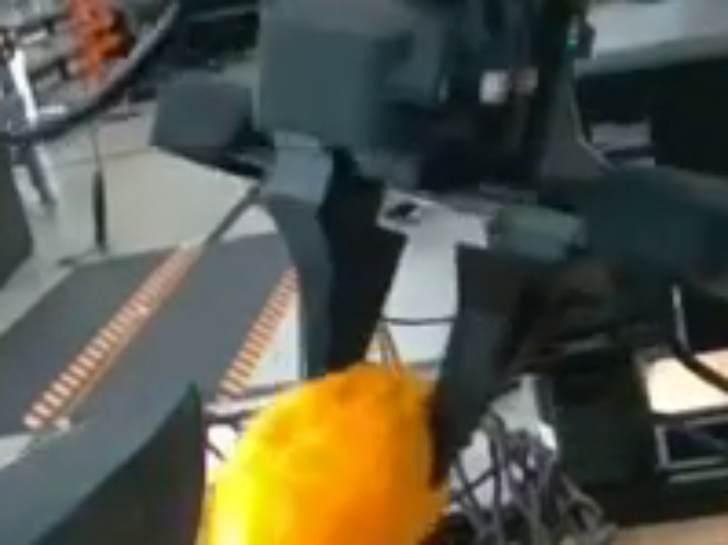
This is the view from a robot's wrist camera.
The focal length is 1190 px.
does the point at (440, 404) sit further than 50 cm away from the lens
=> no
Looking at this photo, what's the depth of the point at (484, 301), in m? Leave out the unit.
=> 0.325
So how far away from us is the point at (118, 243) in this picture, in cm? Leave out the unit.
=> 441.0
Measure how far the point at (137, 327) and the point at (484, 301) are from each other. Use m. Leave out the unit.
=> 3.337
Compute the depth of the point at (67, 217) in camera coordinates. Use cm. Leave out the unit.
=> 482.3
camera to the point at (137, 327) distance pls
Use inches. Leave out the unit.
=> 141.1
